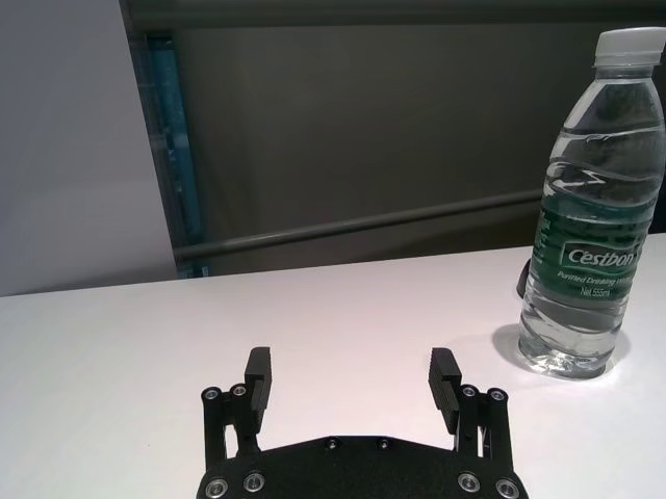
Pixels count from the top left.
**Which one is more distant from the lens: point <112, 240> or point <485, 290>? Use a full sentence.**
Of point <112, 240> and point <485, 290>, the more distant from the viewpoint is point <112, 240>.

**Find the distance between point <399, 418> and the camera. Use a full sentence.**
From the lens, point <399, 418> is about 275 millimetres away.

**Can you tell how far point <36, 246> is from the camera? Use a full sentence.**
From the lens, point <36, 246> is about 476 millimetres away.

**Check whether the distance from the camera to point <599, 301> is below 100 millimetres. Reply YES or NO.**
NO

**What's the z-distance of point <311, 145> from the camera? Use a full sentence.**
The distance between the lens and point <311, 145> is 881 millimetres.

